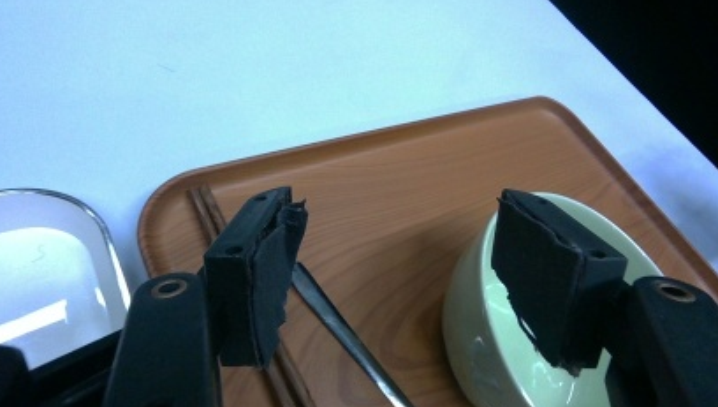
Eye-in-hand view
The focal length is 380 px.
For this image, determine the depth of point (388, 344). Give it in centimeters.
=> Around 18.2 centimeters.
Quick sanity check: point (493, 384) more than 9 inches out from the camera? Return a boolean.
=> False
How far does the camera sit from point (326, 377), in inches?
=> Around 6.5 inches.
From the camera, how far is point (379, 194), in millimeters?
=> Around 231 millimeters.
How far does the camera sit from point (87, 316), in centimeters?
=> Around 14.6 centimeters.
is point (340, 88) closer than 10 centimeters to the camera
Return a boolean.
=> False
